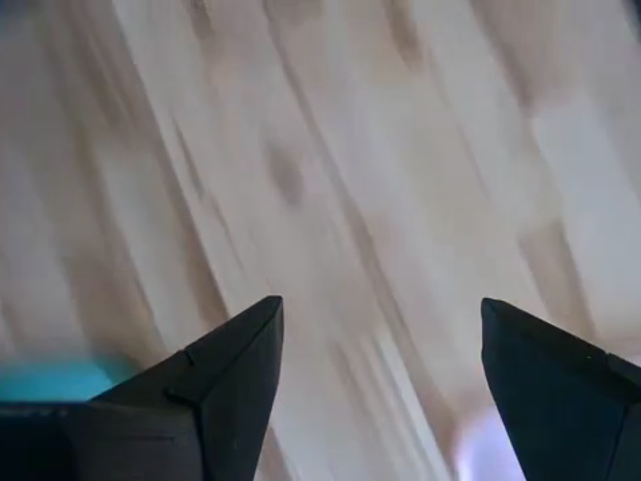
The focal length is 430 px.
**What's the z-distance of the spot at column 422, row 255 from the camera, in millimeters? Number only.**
270

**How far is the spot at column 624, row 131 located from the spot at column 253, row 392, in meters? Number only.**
0.299

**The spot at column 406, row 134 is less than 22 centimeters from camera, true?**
No.

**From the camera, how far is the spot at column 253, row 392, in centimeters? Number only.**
8.0

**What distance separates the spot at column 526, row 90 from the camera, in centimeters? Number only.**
27.5

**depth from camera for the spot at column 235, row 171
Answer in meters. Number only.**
0.284

